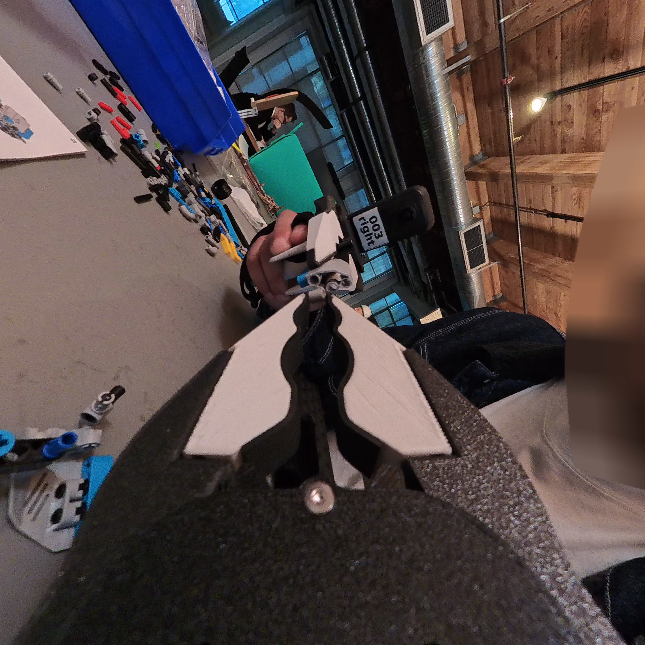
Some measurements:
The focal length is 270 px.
> How far from the camera would you say the blue bin at x=157, y=70 is, in m? Roughly is fine. Tell me briefly.
Maybe 0.3 meters.
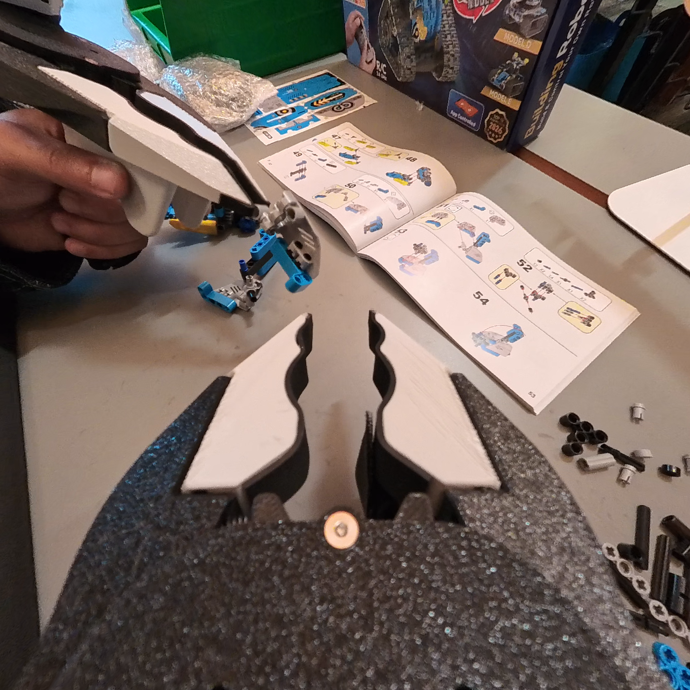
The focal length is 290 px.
> How far from the camera would you say the grey table at x=112, y=354 is, in m? Roughly is fine. Tell me briefly.
Maybe 0.2 meters.
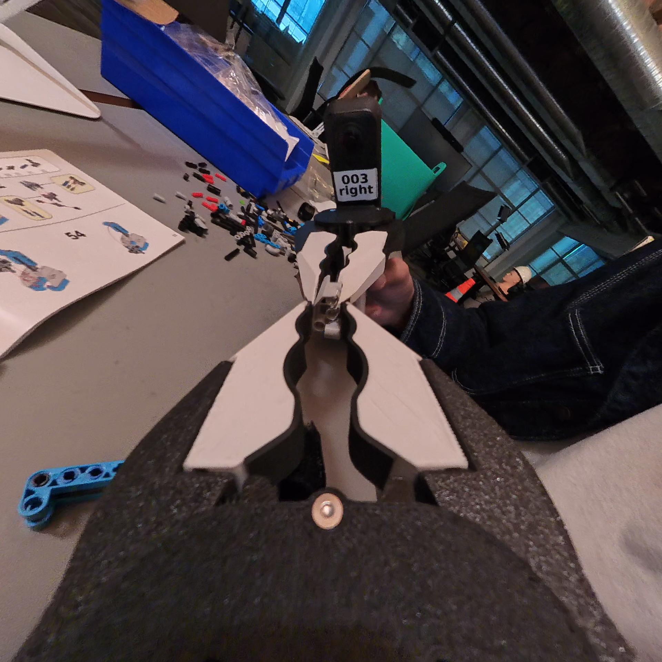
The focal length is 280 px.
> How far from the camera would you say the grey table at x=143, y=358 is, in m? Roughly is fine. Tell me briefly.
Maybe 0.2 meters.
